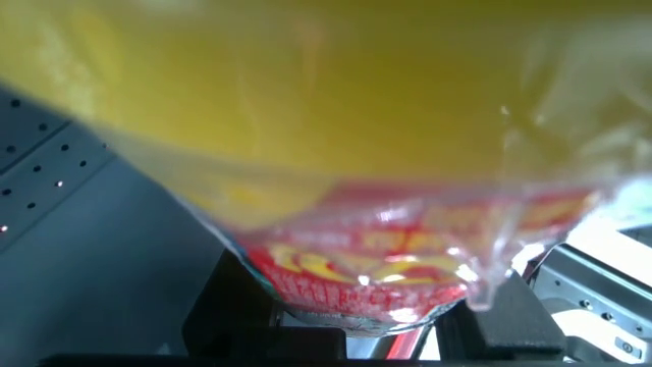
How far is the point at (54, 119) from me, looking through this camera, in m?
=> 0.255 metres
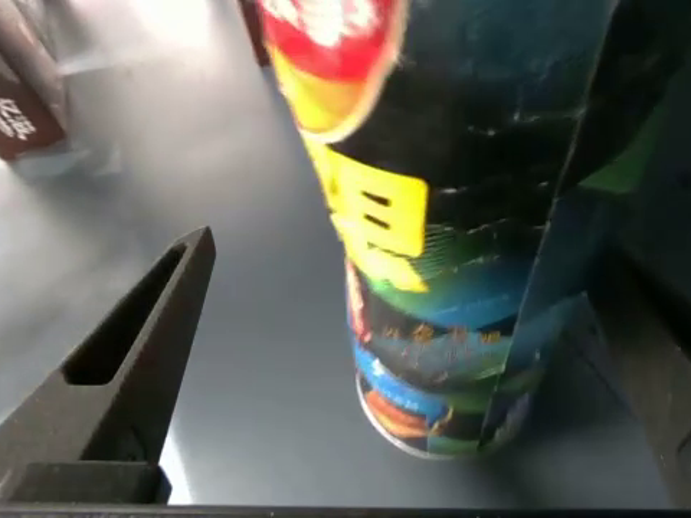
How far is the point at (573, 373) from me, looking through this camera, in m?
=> 0.187 metres
